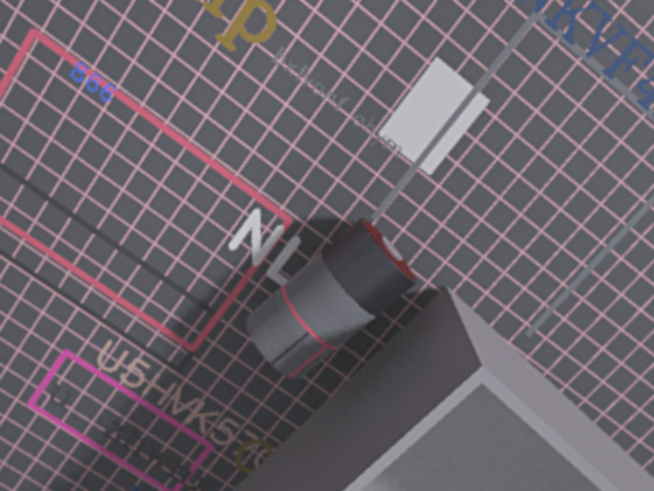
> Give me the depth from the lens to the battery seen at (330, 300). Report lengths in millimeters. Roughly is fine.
241mm
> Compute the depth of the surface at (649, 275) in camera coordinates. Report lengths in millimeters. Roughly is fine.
268mm
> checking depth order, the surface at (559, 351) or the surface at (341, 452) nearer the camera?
the surface at (341, 452)
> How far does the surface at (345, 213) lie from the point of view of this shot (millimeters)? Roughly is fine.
266mm
